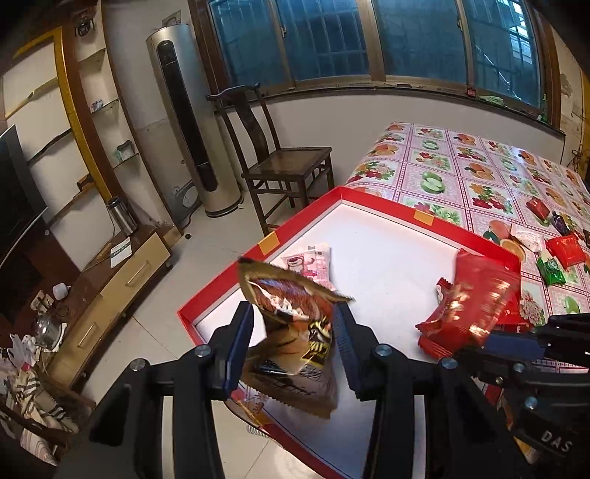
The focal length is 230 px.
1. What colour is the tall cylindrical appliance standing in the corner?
It is silver with a dark strip down its front.
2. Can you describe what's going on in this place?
Black robotic grippers are at work in a home-like room, with one holding a crinkly snack bag over a shallow tray. More small packets lie on a table with a patterned cover, and a chair stands near a wide curved window.
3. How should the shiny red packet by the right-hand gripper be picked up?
Gently, by its edge, without crushing it.
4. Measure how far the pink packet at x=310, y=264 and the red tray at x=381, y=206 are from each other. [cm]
13.0 cm
